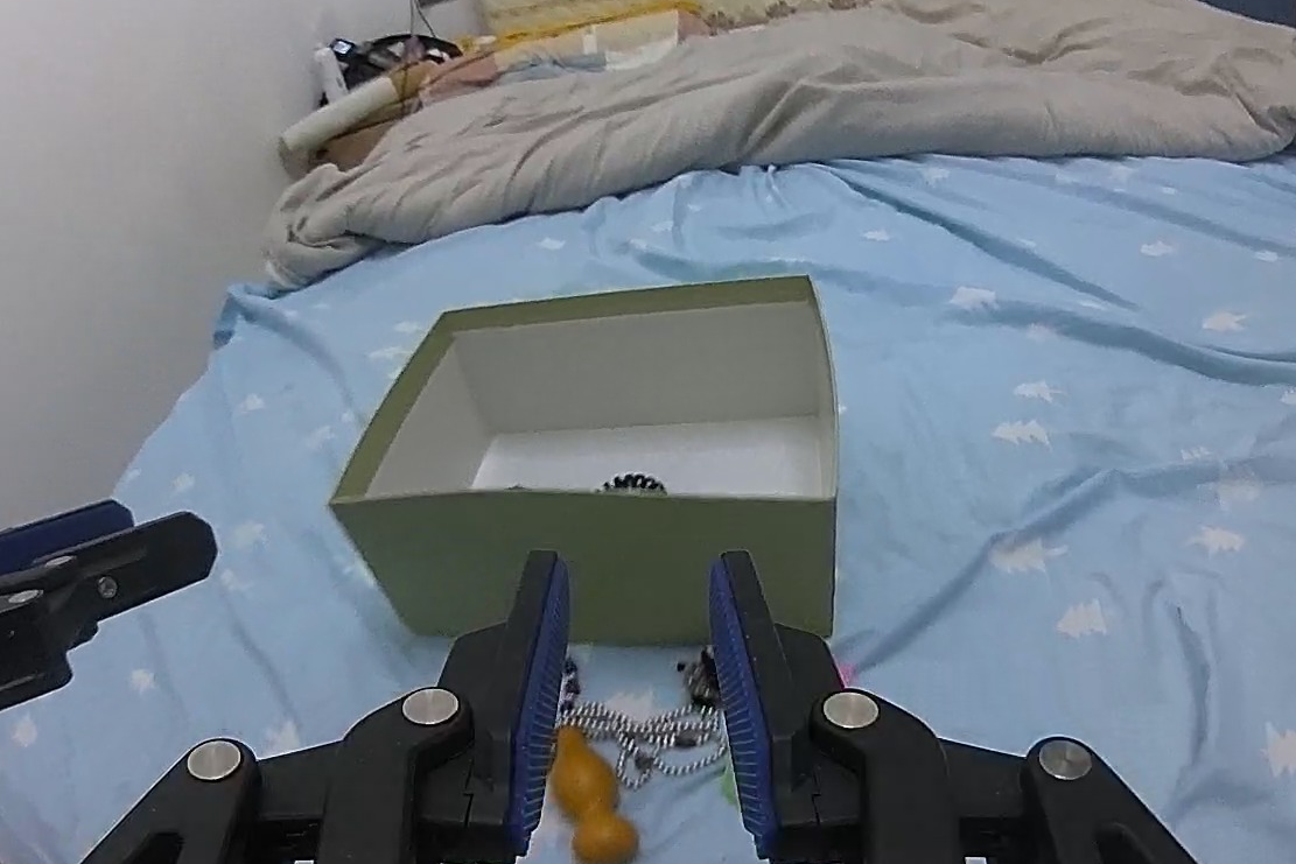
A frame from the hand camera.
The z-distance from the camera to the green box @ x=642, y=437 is 49 cm.
